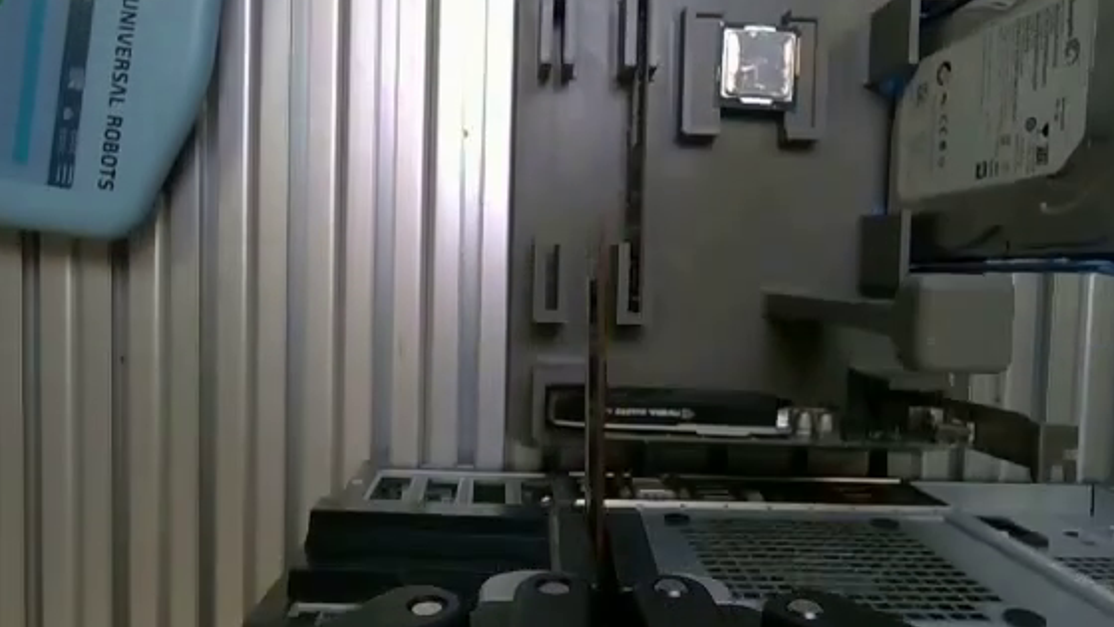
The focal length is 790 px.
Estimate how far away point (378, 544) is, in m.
0.23
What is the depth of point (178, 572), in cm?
36.7
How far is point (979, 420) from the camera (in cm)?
28.6
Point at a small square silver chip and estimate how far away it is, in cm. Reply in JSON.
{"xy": [760, 54], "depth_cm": 34.2}
